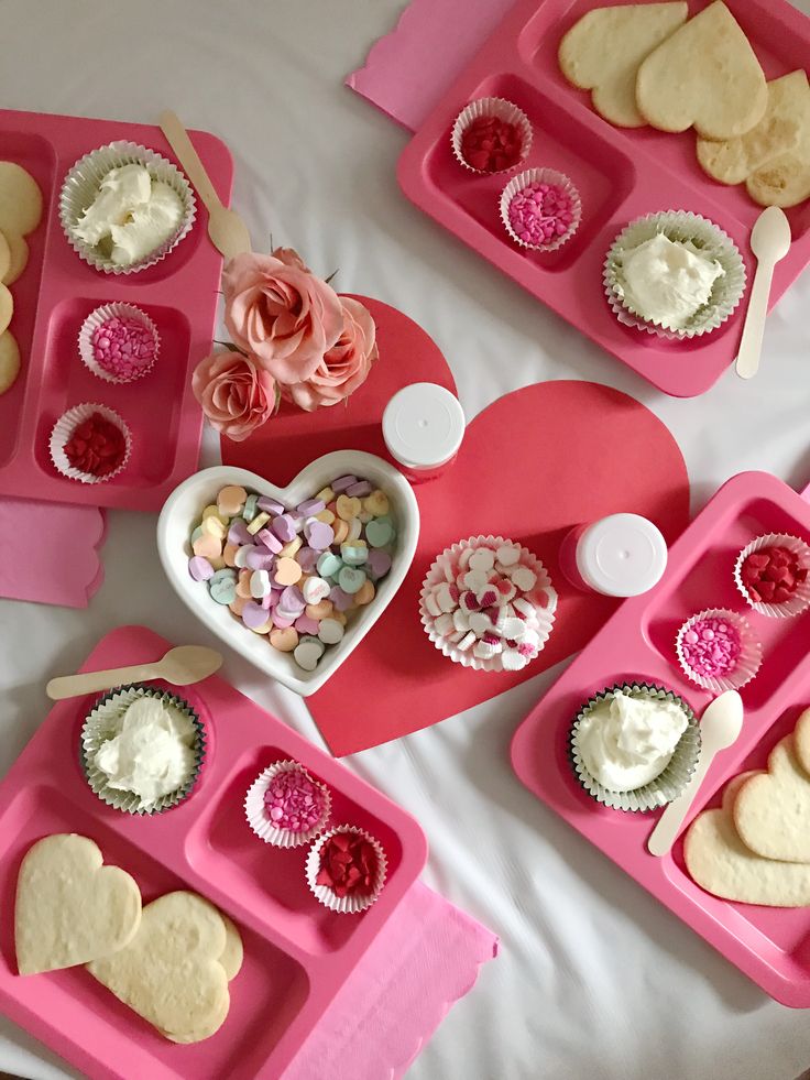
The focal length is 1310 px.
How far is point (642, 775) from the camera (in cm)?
65.7
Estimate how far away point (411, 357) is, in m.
0.688
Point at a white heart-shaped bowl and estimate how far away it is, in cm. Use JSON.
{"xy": [292, 494], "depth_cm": 64.9}
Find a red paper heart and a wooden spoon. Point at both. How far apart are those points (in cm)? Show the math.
Red paper heart: pixel (480, 492), depth ≈ 68.4 cm
Wooden spoon: pixel (166, 669), depth ≈ 66.3 cm
Offset in the image plane ≈ 18.4 cm
Depth offset = 68.4 − 66.3 = 2.1 cm
Straight-line distance = √(offset in the image plane² + depth offset²) = √(18.4² + 2.1²) = 18.5 cm
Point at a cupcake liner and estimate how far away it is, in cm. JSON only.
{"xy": [701, 240], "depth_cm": 67.5}
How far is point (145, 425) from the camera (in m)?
0.694
